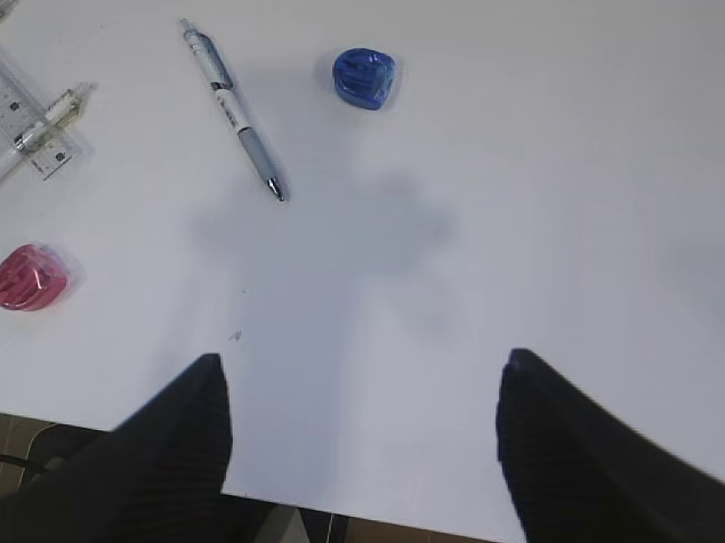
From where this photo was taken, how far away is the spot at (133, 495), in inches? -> 2.9 inches
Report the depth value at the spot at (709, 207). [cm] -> 37.5 centimetres
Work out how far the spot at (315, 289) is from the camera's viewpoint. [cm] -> 37.5 centimetres
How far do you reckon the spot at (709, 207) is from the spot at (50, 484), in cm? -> 41.2 centimetres
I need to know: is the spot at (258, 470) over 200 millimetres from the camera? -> yes
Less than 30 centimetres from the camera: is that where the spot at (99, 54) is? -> no
